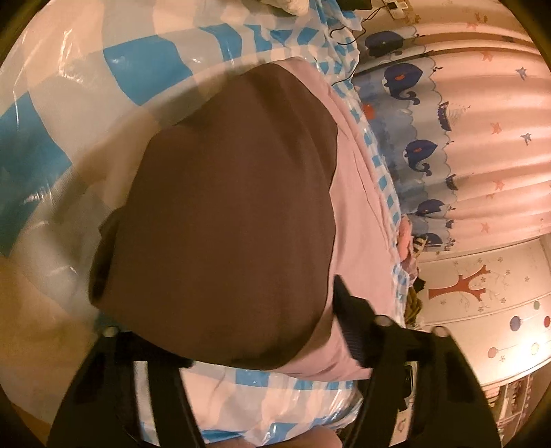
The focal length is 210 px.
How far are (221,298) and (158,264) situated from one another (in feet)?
0.086

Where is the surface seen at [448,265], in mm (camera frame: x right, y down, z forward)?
(1663, 390, 1488)

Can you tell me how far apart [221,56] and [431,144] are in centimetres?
120.4

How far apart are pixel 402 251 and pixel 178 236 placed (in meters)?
1.384

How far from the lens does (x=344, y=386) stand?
0.292m

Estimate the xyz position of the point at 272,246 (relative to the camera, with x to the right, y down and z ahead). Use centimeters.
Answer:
(0.0, 1.0, 9.3)

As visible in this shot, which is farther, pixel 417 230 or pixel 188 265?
pixel 417 230

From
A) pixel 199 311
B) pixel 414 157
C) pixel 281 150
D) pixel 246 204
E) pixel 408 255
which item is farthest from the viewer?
pixel 408 255

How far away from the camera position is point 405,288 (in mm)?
1109

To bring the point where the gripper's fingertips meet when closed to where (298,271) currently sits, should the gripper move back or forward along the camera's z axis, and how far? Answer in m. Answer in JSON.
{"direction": "back", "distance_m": 0.032}

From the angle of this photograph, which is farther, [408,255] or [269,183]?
[408,255]

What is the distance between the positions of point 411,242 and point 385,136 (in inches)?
28.47

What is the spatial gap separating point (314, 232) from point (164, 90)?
0.412 ft

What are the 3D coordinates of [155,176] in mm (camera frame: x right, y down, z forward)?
(-50, -21, 78)

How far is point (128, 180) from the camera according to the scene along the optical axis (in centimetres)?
8.4

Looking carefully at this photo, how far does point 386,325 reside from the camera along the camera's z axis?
0.074 m

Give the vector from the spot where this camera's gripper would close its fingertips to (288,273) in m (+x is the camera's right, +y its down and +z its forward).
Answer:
(0.007, -0.012, -0.035)

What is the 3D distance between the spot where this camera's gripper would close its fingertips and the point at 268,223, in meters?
0.050

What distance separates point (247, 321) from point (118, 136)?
0.349ft

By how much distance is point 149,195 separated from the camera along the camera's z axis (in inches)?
2.91

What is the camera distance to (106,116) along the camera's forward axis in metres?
0.071

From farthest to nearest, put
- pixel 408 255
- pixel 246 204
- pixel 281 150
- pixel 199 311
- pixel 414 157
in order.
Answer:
pixel 408 255 → pixel 414 157 → pixel 281 150 → pixel 246 204 → pixel 199 311

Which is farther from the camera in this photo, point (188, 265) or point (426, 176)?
point (426, 176)

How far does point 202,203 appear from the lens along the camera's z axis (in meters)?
0.079

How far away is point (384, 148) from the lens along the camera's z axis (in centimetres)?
101.5

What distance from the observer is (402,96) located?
0.755 meters

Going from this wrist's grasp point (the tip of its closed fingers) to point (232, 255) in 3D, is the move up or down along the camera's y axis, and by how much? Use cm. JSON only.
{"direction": "up", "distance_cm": 2.3}
